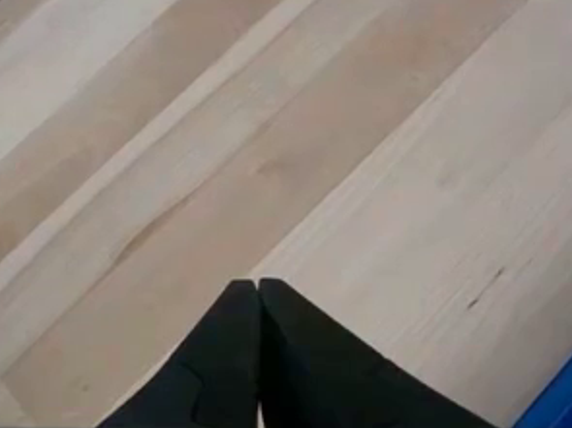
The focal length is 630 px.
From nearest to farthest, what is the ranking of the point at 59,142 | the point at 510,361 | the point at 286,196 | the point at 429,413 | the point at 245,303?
1. the point at 429,413
2. the point at 245,303
3. the point at 510,361
4. the point at 286,196
5. the point at 59,142

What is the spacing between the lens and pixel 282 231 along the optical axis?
287mm

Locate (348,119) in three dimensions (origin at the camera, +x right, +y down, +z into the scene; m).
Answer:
(0.028, -0.045, 0.306)

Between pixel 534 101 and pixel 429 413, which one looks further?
pixel 534 101

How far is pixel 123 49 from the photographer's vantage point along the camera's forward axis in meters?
0.339

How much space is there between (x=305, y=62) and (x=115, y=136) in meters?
0.104

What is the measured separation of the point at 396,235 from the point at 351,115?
0.064m

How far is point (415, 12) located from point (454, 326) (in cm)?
15.8

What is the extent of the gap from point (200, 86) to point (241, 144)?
0.043m

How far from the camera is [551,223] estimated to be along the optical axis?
0.275 metres

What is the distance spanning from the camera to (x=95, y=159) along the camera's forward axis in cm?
31.3

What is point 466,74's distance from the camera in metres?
0.308

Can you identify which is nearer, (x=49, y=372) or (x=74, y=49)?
(x=49, y=372)

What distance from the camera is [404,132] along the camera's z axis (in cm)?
29.9

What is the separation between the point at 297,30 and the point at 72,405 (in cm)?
21.5

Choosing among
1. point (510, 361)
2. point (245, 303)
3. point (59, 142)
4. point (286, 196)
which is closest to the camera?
point (245, 303)

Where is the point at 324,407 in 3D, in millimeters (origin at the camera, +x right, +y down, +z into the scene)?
(4, 20, 65)

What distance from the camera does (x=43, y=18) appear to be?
1.168 feet

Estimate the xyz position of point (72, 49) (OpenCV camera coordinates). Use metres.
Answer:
(-0.122, -0.094, 0.344)

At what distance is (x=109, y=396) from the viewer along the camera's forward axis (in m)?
0.266

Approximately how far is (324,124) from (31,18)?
192 millimetres

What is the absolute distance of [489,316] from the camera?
0.263m

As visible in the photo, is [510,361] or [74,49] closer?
[510,361]
